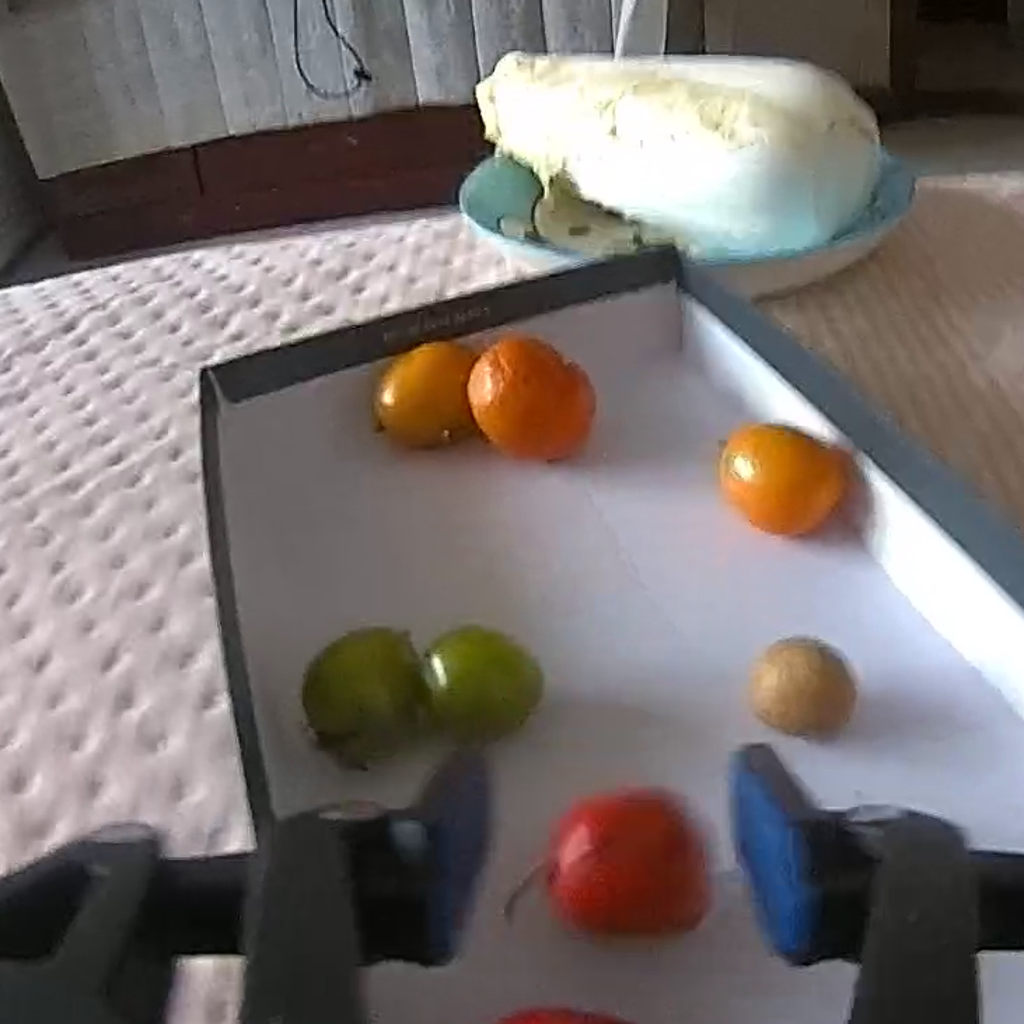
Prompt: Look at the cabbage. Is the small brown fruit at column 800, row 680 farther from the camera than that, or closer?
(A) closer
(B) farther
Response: A

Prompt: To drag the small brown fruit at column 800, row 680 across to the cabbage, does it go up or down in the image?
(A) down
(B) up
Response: B

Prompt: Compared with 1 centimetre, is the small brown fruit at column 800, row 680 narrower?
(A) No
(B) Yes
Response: A

